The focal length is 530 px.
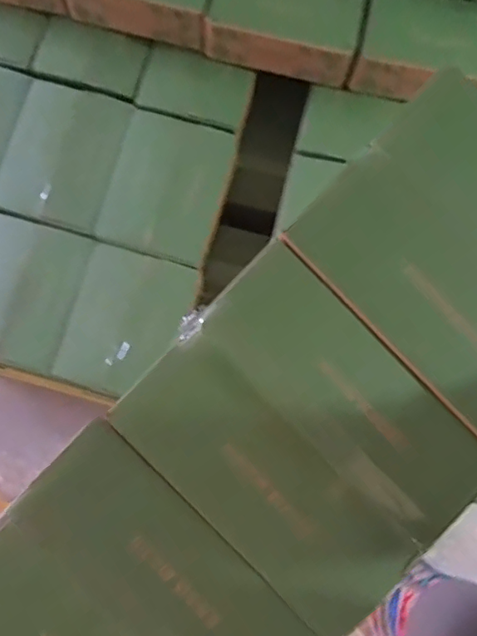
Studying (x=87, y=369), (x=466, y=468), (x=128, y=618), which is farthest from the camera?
(x=87, y=369)

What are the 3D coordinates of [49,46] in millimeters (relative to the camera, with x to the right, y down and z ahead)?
(-365, -517, 1064)

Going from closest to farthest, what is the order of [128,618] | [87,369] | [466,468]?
1. [128,618]
2. [466,468]
3. [87,369]

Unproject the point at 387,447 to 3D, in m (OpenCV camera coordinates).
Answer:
(0.113, 0.099, 0.405)

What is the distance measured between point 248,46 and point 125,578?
90.8cm

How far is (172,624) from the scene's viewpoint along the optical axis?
0.37 meters

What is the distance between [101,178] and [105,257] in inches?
6.16

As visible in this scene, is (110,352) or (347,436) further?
(110,352)

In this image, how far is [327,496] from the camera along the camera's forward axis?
392 millimetres

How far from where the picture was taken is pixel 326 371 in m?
0.41

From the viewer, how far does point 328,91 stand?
1.05m

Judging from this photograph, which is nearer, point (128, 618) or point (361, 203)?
point (128, 618)

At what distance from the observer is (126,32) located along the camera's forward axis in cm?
105.0

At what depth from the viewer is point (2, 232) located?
958 millimetres

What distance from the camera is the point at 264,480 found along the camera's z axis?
388mm

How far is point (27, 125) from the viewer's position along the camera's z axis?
995mm

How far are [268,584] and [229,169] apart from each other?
79.0 cm

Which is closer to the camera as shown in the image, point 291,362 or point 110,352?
point 291,362

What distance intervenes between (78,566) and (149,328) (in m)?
0.55

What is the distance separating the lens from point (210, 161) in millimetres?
996

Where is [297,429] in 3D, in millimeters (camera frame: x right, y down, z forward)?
(44, 83, 393)

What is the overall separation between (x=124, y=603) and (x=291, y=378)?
0.677ft

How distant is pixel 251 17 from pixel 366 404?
80.1 centimetres
